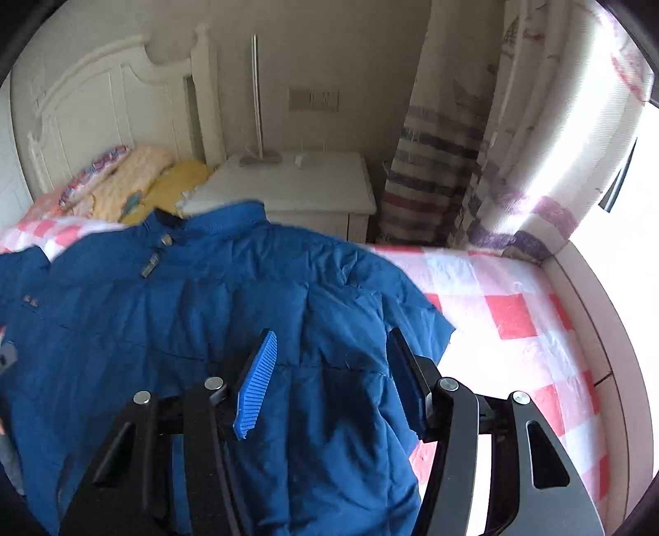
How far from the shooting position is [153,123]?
0.699 meters

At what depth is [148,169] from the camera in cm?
68.1

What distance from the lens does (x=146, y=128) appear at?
0.707 metres

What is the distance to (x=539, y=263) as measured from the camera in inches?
10.67

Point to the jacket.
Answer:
(185, 330)

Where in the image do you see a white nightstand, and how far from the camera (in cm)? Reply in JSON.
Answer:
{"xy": [297, 182], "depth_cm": 67.8}

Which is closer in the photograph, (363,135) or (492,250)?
(492,250)

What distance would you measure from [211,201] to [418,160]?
1.805ft

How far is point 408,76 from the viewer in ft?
2.163

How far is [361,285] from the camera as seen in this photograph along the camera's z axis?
18.9 cm

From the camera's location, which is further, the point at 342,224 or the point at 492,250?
the point at 342,224

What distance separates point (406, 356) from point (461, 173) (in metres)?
0.673

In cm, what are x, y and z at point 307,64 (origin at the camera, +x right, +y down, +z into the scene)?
(-8.0, -69.8, 64.7)

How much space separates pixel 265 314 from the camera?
164mm

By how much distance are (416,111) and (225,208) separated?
0.515 metres

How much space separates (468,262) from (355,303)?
0.562 ft

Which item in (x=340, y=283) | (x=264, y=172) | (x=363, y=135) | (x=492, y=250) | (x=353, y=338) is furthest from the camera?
(x=363, y=135)

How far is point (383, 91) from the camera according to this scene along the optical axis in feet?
2.335

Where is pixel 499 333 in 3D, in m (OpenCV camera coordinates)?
(0.161, 0.058, 0.199)
